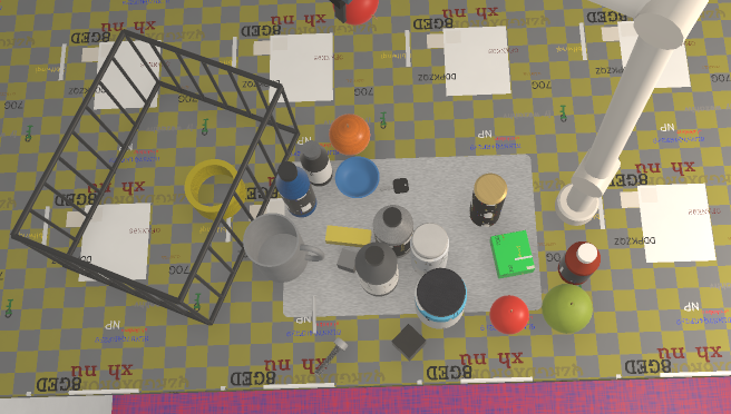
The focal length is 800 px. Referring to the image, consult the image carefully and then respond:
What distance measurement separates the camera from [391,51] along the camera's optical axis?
4.926 feet

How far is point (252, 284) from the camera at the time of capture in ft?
4.53

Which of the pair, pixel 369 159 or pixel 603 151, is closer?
pixel 603 151

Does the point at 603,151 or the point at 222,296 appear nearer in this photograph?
the point at 603,151

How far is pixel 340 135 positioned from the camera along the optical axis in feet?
4.55

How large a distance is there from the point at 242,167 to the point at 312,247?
0.17 metres

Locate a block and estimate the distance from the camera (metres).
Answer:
(348, 236), 1.374 metres

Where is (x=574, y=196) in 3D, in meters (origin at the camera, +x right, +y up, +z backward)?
(0.341, 0.017, -1.300)

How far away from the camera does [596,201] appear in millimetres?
1350

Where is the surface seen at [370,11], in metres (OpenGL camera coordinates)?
(0.008, 0.289, -1.195)

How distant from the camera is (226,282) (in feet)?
4.51

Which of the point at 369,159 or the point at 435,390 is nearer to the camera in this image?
the point at 369,159

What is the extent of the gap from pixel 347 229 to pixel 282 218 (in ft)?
0.41

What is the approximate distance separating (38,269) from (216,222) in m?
0.41

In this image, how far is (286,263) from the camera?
1.28 m

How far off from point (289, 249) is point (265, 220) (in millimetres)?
92

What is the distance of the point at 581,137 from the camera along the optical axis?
4.675ft

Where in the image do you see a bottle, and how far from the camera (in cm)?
(377, 268), 124.1 cm

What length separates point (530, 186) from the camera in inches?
55.20
